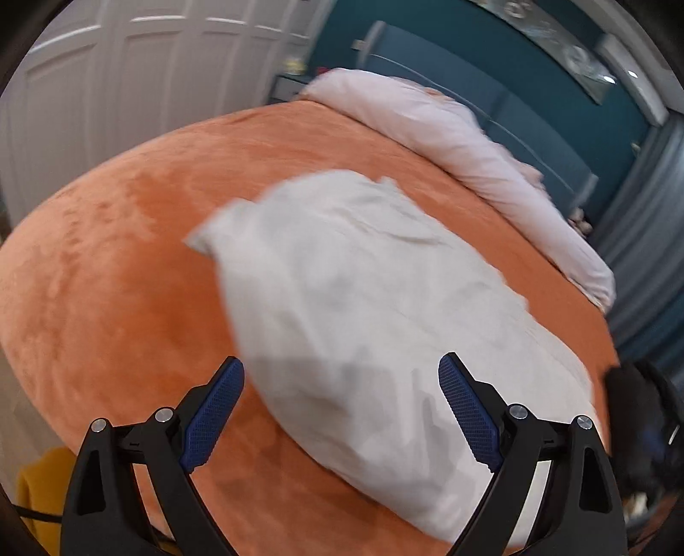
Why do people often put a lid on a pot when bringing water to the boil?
A lid traps heat and steam, so the water boils faster.
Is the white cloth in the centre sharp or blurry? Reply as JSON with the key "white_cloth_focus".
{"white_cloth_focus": "blurry"}
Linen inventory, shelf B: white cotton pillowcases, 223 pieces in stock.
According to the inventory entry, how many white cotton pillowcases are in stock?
There are 223 pieces of white cotton pillowcases in stock.
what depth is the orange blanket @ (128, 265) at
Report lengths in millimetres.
188 millimetres
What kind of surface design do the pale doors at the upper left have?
Rectangular panels
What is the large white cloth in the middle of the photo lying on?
An orange bed cover
